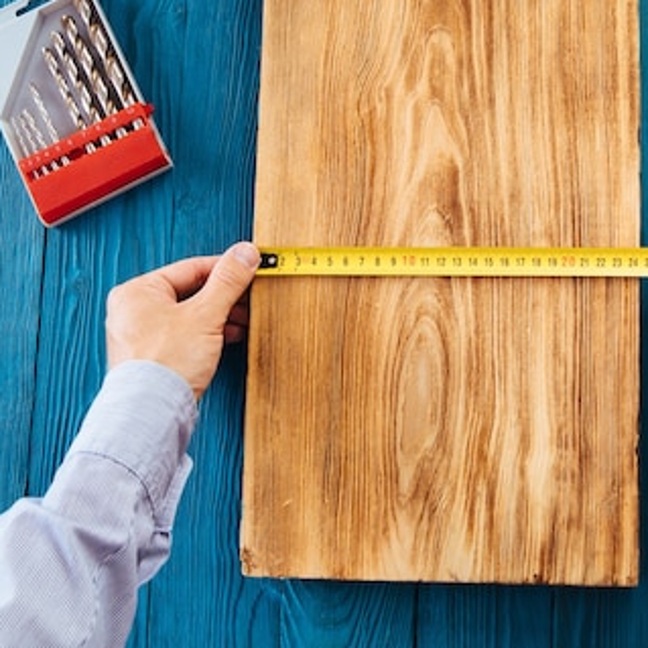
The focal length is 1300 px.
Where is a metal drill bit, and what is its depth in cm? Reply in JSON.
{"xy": [66, 90], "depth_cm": 85.5}
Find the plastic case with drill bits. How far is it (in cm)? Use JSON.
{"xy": [66, 98], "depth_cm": 85.4}
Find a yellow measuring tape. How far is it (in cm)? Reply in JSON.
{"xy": [494, 265], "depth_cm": 76.7}
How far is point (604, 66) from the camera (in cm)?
77.7
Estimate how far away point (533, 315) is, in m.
0.77
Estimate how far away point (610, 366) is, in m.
0.76
